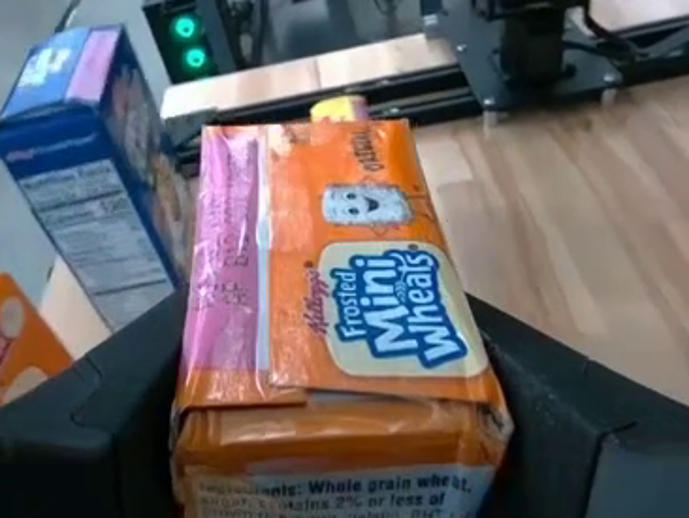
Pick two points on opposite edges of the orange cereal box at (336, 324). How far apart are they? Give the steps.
Physical size: about 3.7 cm
Edges: (187, 324), (475, 324)
Size in the image = 475 - 187 = 288 px
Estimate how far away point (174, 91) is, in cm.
79.1
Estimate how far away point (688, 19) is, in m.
0.60
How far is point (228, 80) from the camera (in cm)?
77.2
